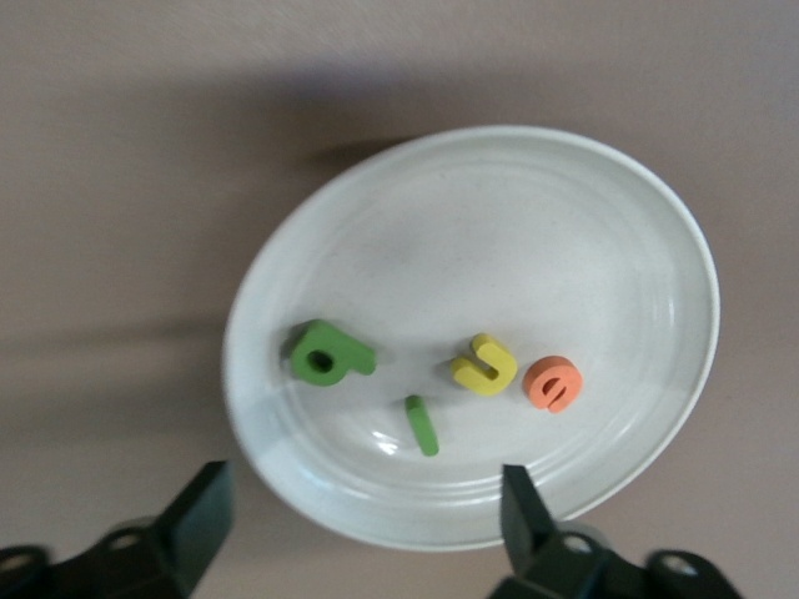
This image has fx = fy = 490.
Fingers up or down in cam image for the round pale beige plate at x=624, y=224:
Up.
lateral gap from the gripper to the round pale beige plate:
0.10 metres right.
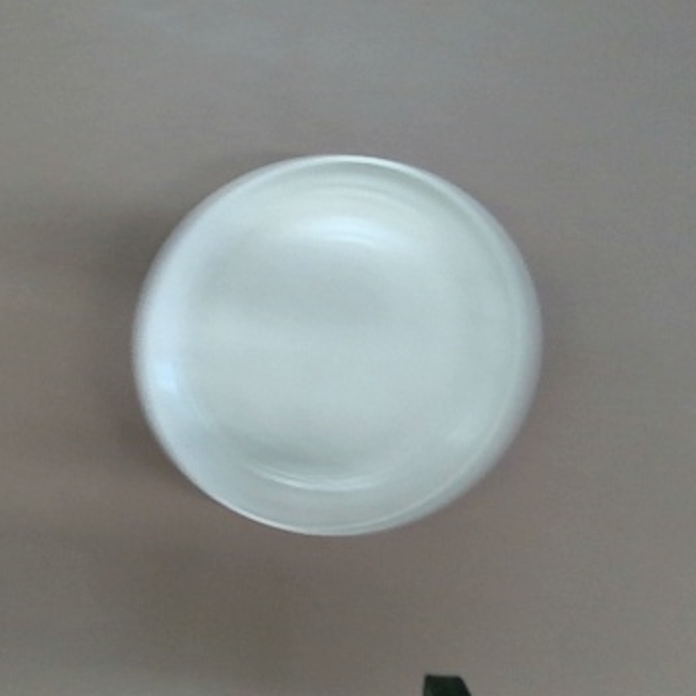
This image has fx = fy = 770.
Fingers up or down in cam image for the beige plate at x=337, y=345:
Up.
lateral gap from the gripper to the beige plate at x=337, y=345:
0.06 metres right.
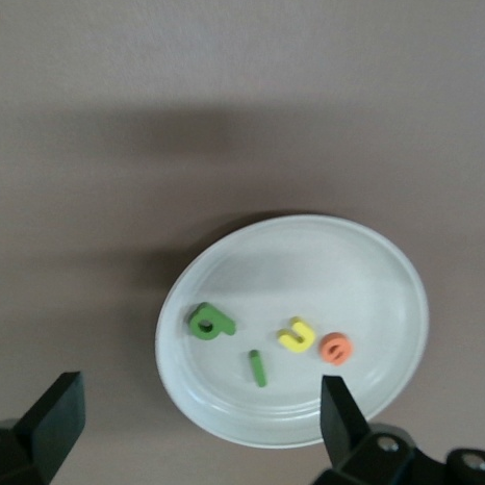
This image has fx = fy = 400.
lateral gap from the gripper to the beige plate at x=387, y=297:
0.13 metres right.
